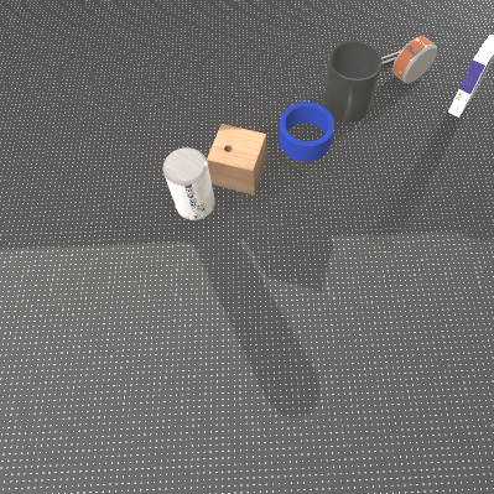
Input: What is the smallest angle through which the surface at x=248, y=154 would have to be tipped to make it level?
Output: 0°
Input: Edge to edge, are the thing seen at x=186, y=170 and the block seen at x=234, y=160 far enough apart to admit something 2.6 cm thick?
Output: nope
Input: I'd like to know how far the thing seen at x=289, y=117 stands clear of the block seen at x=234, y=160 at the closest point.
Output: 3.4 cm
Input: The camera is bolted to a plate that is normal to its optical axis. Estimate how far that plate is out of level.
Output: 24°
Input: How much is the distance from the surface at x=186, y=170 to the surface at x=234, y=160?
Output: 9.3 cm
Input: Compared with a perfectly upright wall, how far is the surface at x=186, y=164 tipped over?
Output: 90°
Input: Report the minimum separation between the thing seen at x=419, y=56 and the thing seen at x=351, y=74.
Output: 5.7 cm
